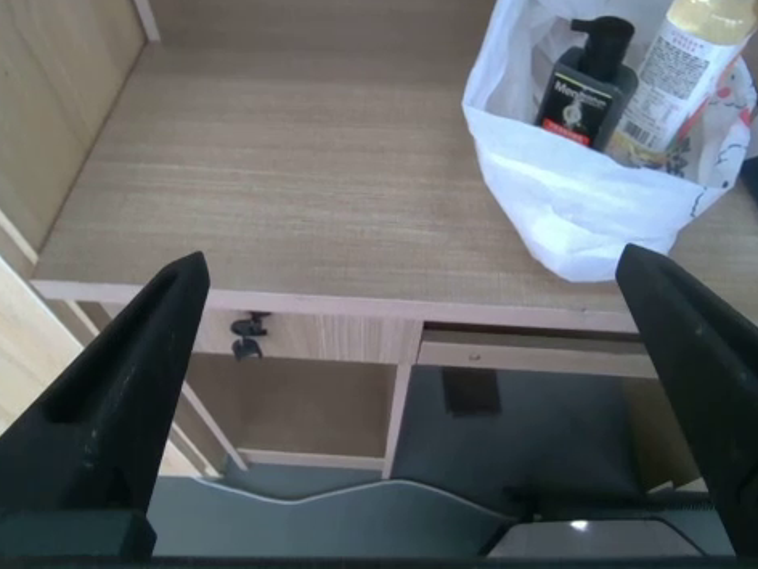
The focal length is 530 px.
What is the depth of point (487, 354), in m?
0.507
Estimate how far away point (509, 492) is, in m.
1.006
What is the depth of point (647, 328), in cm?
11.8
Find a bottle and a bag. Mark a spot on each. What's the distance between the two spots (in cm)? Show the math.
Bottle: at (591, 85), depth: about 40.4 cm
Bag: at (588, 206), depth: about 37.6 cm
Gap in the image plane: about 9.9 cm
Depth gap = 40.4 - 37.6 = 2.8 cm
Straight-line distance = sqrt(gap in the image plane^2 + depth gap^2) = sqrt(9.9^2 + 2.8^2) = 10.3 cm
